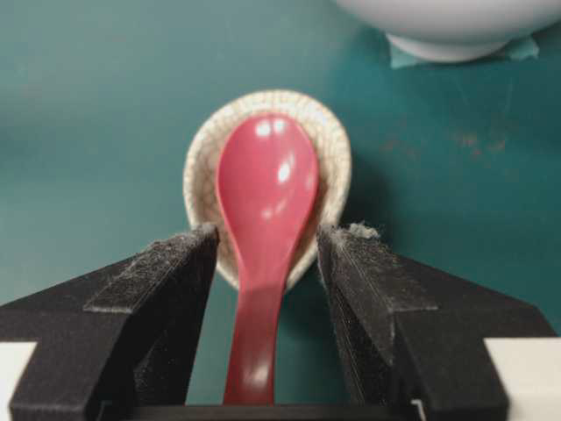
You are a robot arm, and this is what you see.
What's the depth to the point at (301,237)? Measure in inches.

7.7 inches

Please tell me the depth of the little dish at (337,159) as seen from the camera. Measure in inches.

8.1 inches

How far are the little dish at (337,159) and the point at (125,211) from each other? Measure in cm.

9.7 centimeters

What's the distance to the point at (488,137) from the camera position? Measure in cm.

23.4 centimeters

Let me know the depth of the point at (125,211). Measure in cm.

24.5 centimeters

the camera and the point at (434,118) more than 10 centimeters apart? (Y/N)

Y

